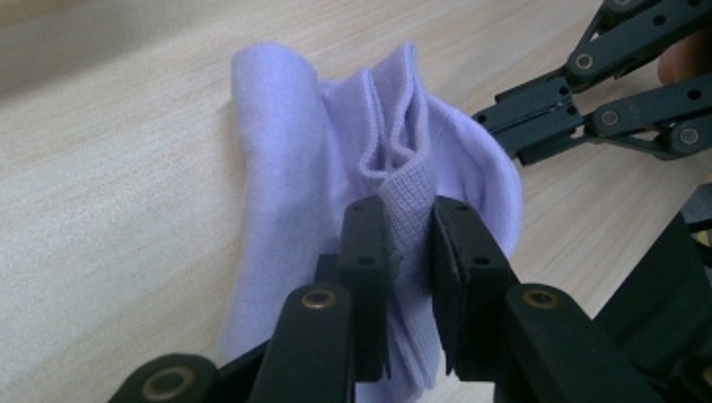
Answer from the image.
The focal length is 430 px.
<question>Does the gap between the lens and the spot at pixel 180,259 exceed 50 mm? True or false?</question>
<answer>true</answer>
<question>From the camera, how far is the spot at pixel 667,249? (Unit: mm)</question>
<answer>The depth is 276 mm.</answer>
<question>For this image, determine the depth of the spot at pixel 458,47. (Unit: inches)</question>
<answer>The depth is 7.0 in.</answer>
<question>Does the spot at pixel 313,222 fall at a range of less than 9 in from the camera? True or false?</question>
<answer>true</answer>
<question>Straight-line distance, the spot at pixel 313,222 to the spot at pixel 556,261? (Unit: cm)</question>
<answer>They're about 11.7 cm apart.</answer>
